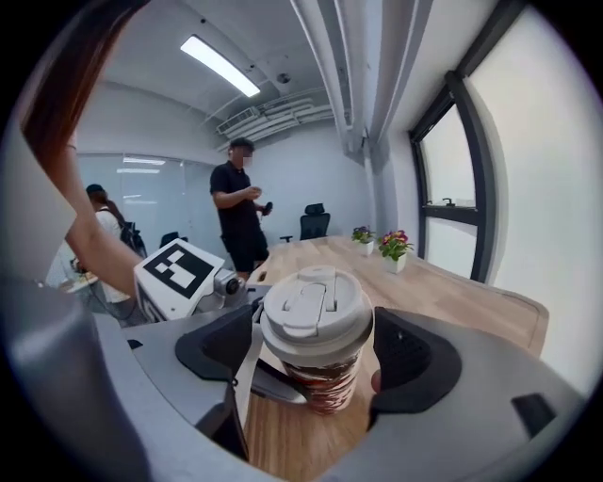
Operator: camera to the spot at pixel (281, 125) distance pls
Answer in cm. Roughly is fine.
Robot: That's 230cm.
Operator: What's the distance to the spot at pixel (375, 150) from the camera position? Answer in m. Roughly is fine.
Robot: Around 1.90m.
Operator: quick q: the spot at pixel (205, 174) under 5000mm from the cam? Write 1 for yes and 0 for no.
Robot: 1
